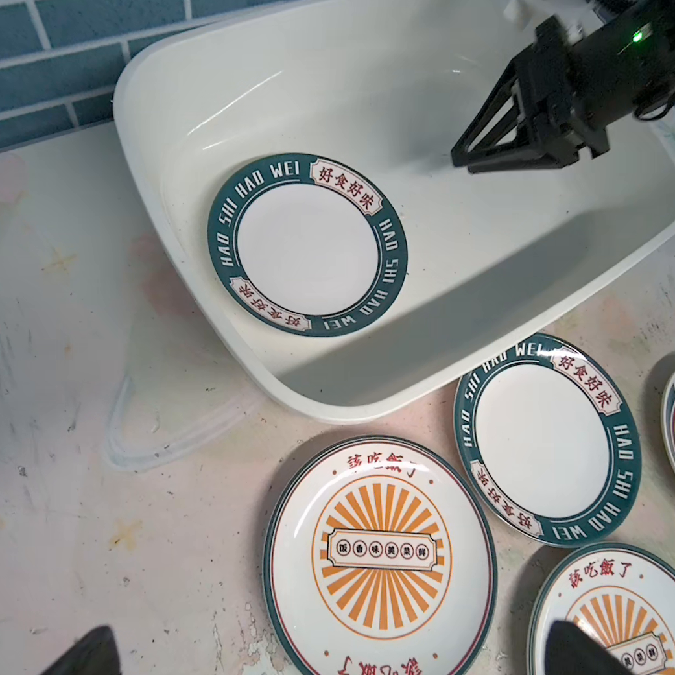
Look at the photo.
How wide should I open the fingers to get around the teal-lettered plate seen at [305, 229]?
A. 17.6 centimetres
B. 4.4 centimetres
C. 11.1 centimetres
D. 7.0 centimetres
A.
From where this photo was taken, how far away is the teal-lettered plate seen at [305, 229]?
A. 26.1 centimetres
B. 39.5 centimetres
B.
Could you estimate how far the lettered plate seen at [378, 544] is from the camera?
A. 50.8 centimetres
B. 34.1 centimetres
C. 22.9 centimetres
B.
